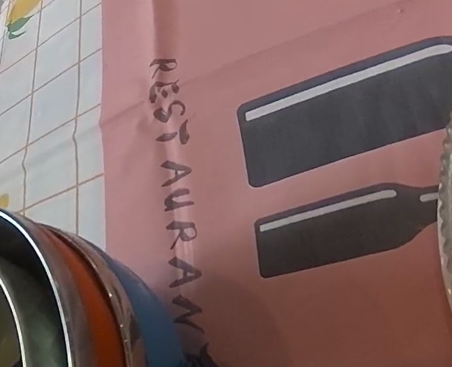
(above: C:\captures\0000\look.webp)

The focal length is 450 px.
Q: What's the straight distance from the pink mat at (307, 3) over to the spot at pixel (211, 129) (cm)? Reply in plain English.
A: Measured point to point, the pink mat at (307, 3) and the spot at pixel (211, 129) are 7.9 cm apart.
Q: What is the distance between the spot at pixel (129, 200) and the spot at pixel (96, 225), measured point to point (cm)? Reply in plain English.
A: Measured in 3D, the distance from the spot at pixel (129, 200) to the spot at pixel (96, 225) is 2.3 cm.
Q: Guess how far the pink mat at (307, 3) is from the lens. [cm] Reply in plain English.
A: Along the camera's viewing axis, the pink mat at (307, 3) is 20.5 cm out.
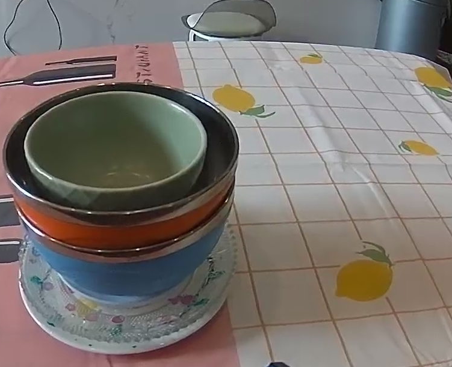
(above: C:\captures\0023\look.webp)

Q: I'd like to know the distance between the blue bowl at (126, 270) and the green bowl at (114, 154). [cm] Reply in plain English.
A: The blue bowl at (126, 270) and the green bowl at (114, 154) are 8.3 cm apart.
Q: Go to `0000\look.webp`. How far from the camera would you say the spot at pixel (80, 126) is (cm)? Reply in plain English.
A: The estimated depth of the spot at pixel (80, 126) from the camera is 25.4 cm.
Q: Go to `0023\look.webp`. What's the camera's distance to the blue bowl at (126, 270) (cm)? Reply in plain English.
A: The estimated depth of the blue bowl at (126, 270) from the camera is 21.1 cm.
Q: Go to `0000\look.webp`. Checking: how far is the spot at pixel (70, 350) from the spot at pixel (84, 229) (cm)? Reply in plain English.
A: Taking depth into account, the spot at pixel (70, 350) and the spot at pixel (84, 229) are 14.1 cm apart.
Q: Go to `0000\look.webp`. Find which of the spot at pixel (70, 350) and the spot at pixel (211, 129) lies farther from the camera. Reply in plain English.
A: Looking at the spot at pixel (70, 350) and the spot at pixel (211, 129), the one further back is the spot at pixel (211, 129).
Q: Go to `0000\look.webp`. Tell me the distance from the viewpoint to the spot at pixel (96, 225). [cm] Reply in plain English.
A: The range from the camera to the spot at pixel (96, 225) is 22.2 cm.
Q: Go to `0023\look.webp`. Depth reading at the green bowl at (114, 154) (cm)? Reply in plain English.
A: Judging by eye, the green bowl at (114, 154) is 26.5 cm from the camera.
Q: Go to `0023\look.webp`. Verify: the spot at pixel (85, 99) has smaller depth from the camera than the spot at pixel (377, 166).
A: Yes.
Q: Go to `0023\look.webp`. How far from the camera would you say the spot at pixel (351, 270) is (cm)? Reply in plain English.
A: The spot at pixel (351, 270) sits 31.9 cm from the camera.
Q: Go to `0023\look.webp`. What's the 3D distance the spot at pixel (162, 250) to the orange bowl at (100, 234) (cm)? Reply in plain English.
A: The distance of the spot at pixel (162, 250) from the orange bowl at (100, 234) is about 3.1 cm.
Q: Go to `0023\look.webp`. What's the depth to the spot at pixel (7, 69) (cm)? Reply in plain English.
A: The spot at pixel (7, 69) has a depth from the camera of 56.5 cm.
